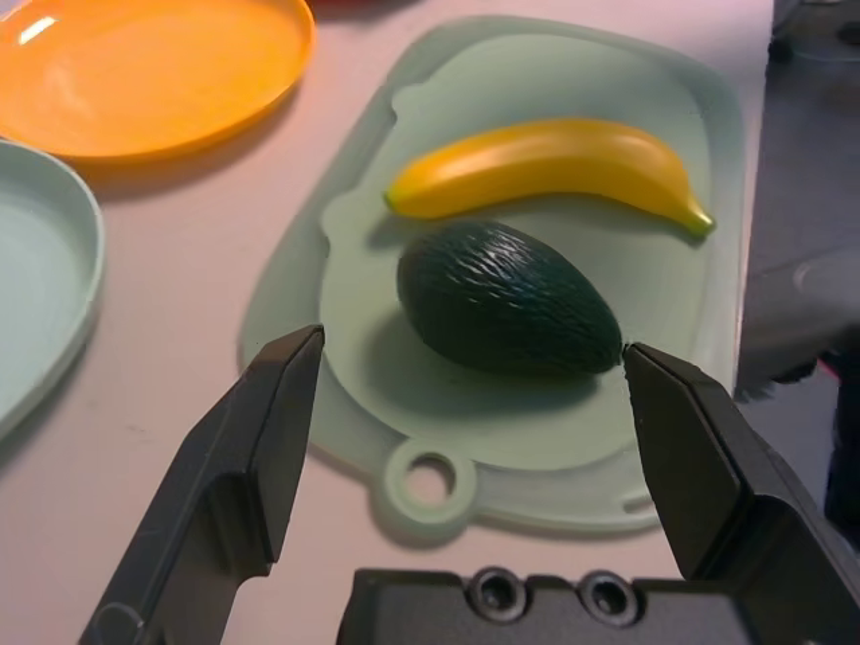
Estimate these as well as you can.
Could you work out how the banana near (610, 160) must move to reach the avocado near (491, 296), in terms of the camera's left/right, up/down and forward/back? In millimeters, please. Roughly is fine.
68 mm to the left / 71 mm down / 72 mm back.
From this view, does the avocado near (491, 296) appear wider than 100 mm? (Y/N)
N.
